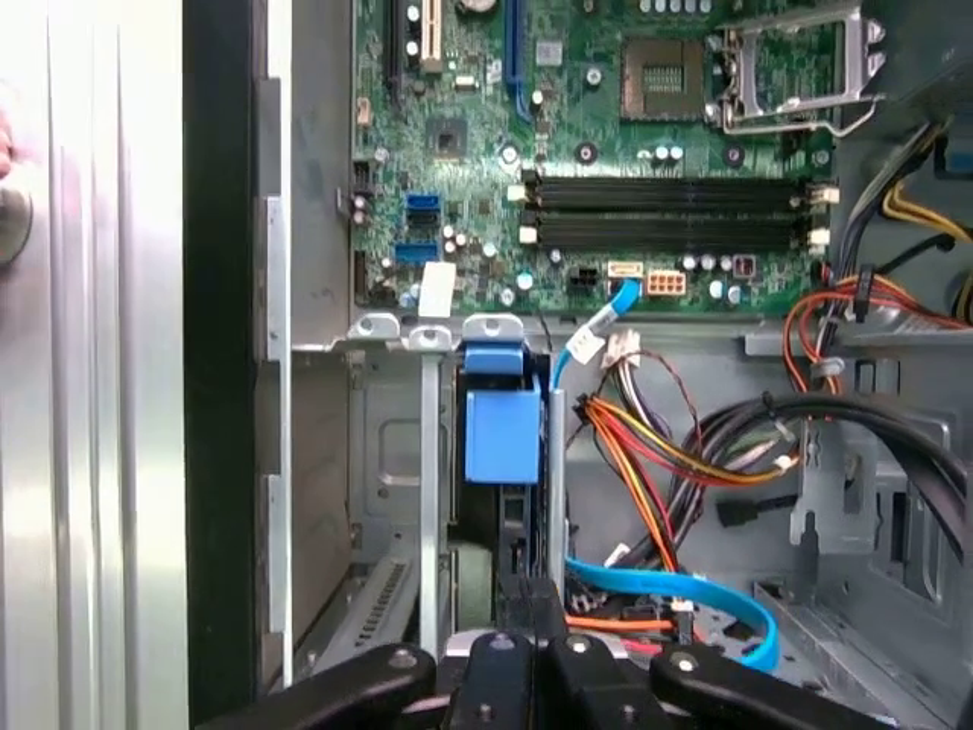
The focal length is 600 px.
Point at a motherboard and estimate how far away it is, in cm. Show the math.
Location: (545, 151)
Edges: (355, 156), (831, 158)
Apparent size = sqrt((831 - 355)^2 + (158 - 156)^2) = 476 px
Real size ≈ 24.0 cm
Distance from the camera = focal length * real size / apparent size = 600 * 24.0 / 476 = 30.3 cm
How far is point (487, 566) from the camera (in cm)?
17.8
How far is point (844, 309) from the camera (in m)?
0.287
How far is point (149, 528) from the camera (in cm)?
34.2
